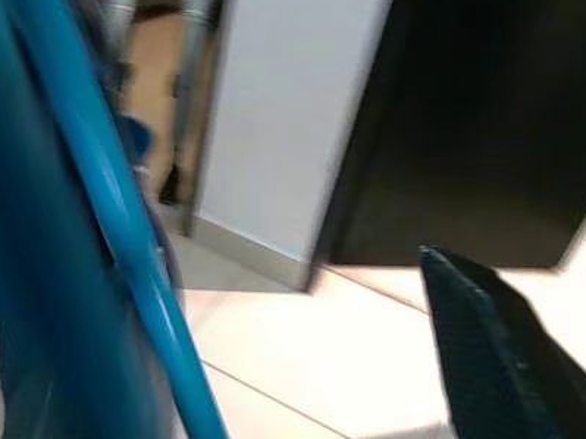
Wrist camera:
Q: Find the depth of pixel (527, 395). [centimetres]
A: 7.6 centimetres
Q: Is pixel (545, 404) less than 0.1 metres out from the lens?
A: Yes
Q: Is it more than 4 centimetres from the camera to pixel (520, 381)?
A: Yes
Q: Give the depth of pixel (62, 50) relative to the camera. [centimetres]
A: 8.8 centimetres
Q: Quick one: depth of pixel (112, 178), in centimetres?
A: 9.0 centimetres
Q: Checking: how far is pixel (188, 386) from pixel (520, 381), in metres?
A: 0.049 metres
